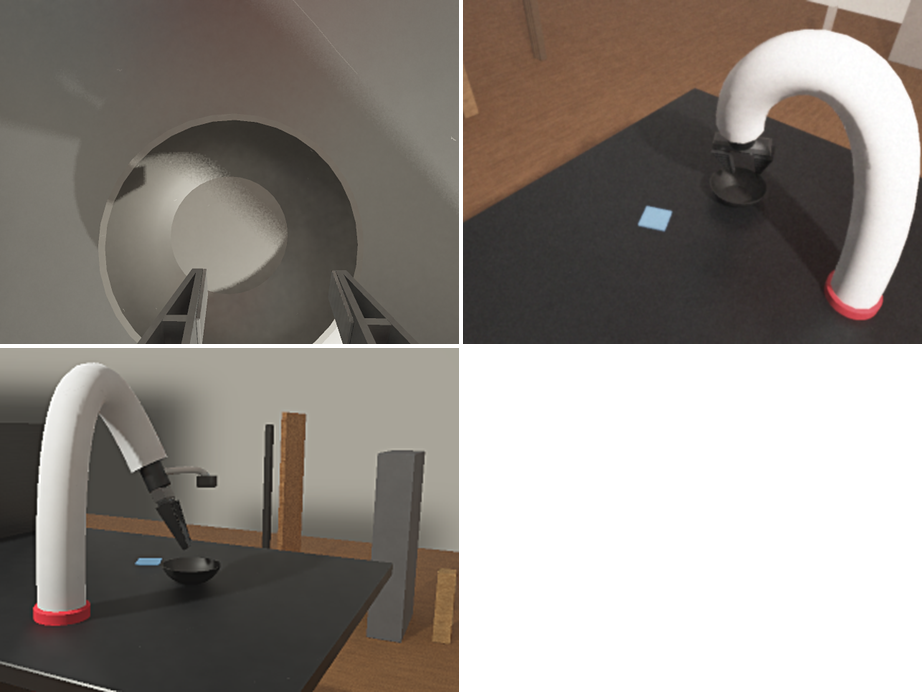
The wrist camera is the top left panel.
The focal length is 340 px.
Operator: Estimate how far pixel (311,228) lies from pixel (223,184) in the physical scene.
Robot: 5.3 centimetres
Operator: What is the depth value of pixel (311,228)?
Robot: 17.9 centimetres
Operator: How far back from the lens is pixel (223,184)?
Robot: 18.5 centimetres
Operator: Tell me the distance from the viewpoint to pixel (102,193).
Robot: 18.5 centimetres
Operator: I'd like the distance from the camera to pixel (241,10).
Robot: 19.3 centimetres
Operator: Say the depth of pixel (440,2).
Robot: 20.1 centimetres
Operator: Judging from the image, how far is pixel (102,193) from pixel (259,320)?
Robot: 10.8 centimetres
